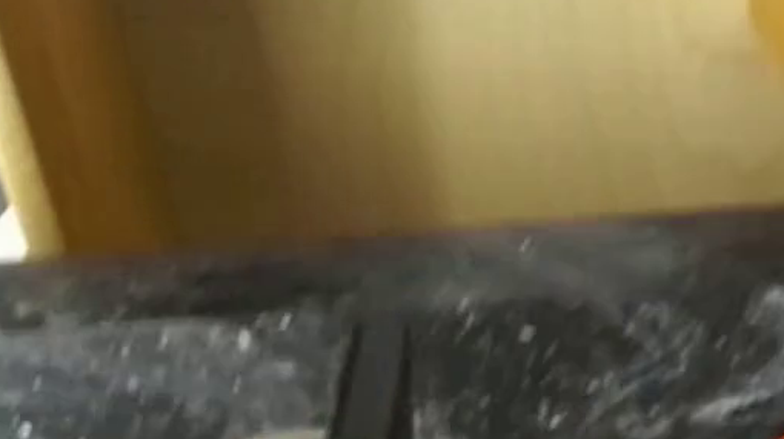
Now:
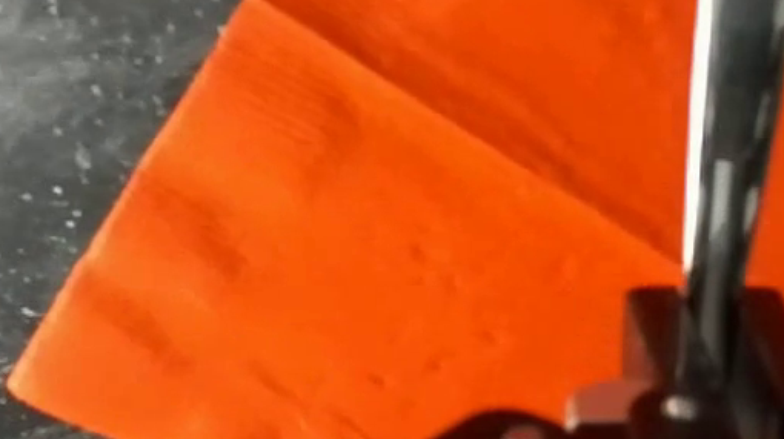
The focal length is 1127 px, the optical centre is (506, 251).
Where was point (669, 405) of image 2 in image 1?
on the gripper
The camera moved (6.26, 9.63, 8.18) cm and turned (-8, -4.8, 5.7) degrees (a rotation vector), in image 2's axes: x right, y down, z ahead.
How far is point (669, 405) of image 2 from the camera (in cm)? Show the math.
Same point in image 1: it moves with the camera, so can't triangulate
Depth by eye ≈ 12.8 cm
